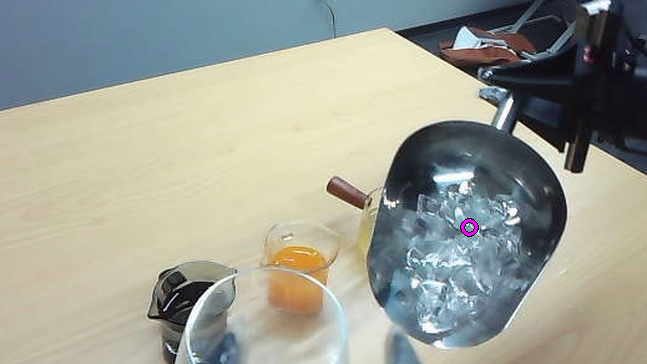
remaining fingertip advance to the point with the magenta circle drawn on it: 23.4 cm
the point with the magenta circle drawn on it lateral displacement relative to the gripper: right by 7.5 cm
